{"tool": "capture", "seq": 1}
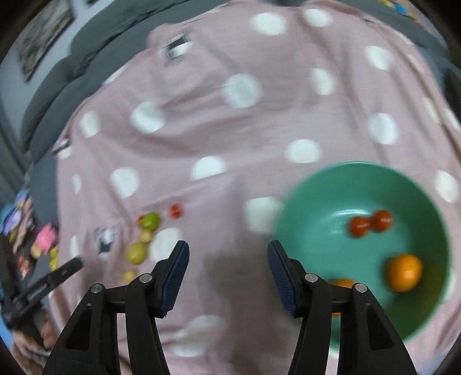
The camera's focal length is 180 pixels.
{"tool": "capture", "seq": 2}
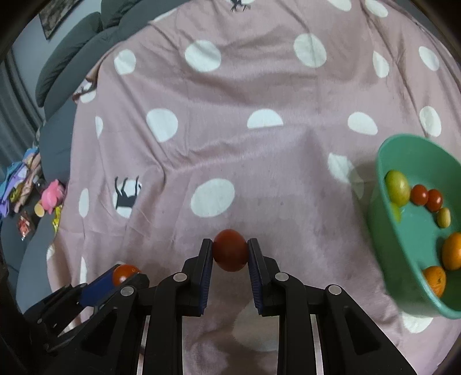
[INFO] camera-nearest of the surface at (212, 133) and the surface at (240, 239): the surface at (240, 239)
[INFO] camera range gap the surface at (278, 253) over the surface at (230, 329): 2.1 inches
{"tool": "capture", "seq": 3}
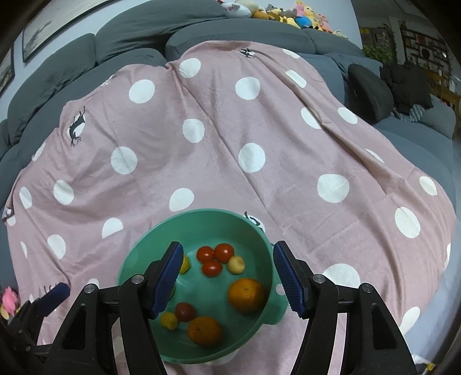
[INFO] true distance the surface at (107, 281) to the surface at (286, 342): 13.9 inches
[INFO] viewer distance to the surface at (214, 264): 9.6 inches
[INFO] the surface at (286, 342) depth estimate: 6.3 inches
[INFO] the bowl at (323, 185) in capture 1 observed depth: 7.6 inches
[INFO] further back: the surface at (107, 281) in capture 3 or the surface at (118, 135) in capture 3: the surface at (118, 135) in capture 3
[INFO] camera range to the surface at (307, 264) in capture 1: 7.5 inches
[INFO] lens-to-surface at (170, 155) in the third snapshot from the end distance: 14.6 inches
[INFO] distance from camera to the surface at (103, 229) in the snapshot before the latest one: 10.5 inches
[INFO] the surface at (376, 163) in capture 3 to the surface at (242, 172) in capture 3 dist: 12.0 inches
